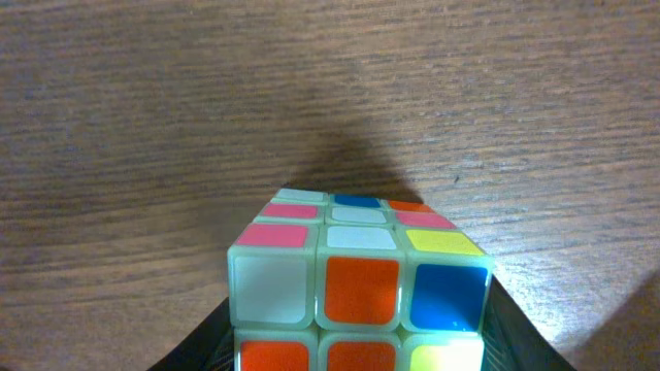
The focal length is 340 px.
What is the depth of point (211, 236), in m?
0.127
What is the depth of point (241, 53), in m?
0.116
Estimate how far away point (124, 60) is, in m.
0.115
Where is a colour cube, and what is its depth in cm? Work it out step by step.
Location: (356, 266)
Opposite edges: (228, 279), (490, 279)
Span in pixels = 490 - 228 = 262 px
Physical span ≈ 5.9 cm
Depth = focal length * physical span / span in pixels = 340 * 5.9 / 262 = 7.7 cm
